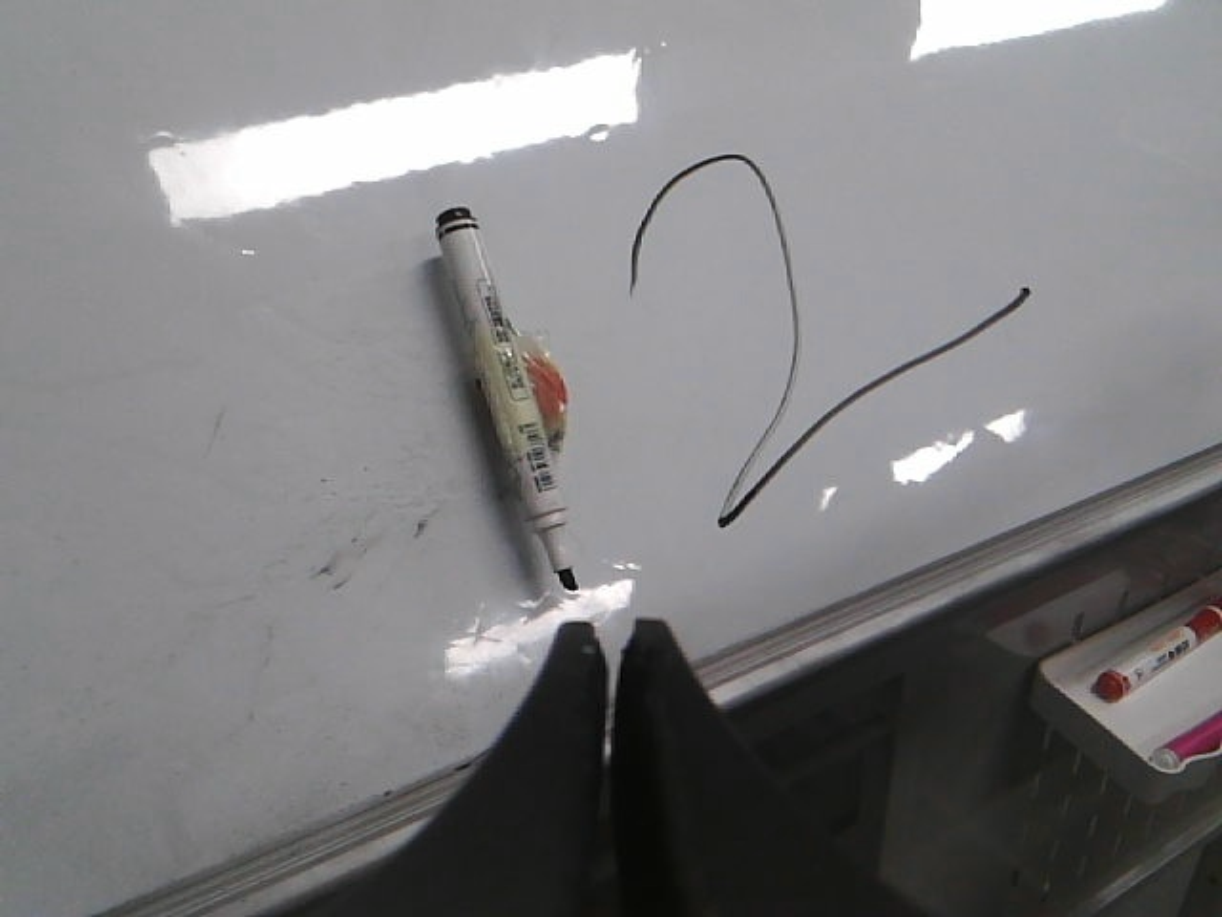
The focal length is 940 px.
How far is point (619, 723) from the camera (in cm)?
10.1
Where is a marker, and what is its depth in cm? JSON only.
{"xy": [499, 358], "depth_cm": 31.6}
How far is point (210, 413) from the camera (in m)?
0.301
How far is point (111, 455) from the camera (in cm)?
28.8
